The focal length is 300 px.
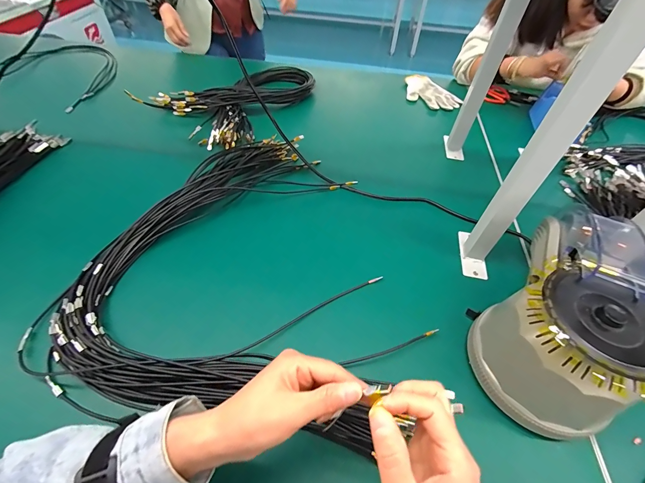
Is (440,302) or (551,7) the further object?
(551,7)

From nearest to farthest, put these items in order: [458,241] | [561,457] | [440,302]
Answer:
[561,457]
[440,302]
[458,241]

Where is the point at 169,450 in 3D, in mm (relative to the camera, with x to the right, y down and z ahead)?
(-114, 155, 226)

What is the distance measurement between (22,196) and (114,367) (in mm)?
537

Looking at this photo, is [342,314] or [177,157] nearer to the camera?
[342,314]

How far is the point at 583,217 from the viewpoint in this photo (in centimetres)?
43.6

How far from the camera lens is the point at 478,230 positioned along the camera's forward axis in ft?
1.579

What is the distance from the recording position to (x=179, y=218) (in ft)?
1.751

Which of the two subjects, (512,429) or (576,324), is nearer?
(576,324)

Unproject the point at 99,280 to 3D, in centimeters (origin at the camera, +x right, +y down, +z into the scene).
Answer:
(-33.2, 5.9, 45.2)

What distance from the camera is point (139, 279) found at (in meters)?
0.482

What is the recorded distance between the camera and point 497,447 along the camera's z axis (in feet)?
1.229

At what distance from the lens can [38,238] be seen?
27.35 inches

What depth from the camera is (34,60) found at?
3.350 feet

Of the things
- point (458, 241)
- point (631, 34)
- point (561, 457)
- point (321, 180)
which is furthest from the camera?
point (321, 180)

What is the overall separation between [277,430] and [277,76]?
0.972 metres

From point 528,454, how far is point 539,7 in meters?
1.085

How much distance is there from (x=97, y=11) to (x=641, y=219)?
2.635m

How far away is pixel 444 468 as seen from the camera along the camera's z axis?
0.627ft

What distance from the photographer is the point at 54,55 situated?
104.8cm

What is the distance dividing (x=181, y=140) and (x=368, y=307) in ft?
2.195

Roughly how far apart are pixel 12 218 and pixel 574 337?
944mm

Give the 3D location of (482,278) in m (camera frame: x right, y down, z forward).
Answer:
(0.261, 0.061, 0.494)
